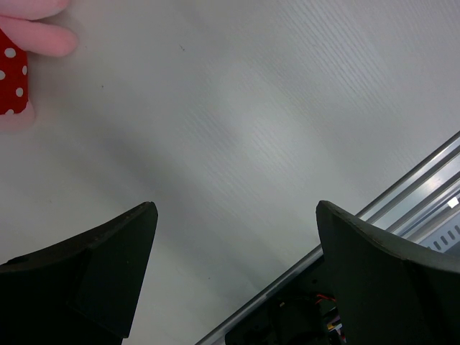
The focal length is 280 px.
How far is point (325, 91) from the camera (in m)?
0.29
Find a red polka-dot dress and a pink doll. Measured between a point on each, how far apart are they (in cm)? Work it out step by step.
Red polka-dot dress: pixel (13, 57), depth ≈ 21.7 cm
Pink doll: pixel (23, 35), depth ≈ 21.4 cm
Offset in the image plane ≈ 1.9 cm
Depth offset = 21.7 − 21.4 = 0.3 cm
Total distance = √(offset in the image plane² + depth offset²) = √(1.9² + 0.3²) = 1.9 cm
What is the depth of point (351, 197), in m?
0.33
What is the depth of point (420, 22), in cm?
27.8
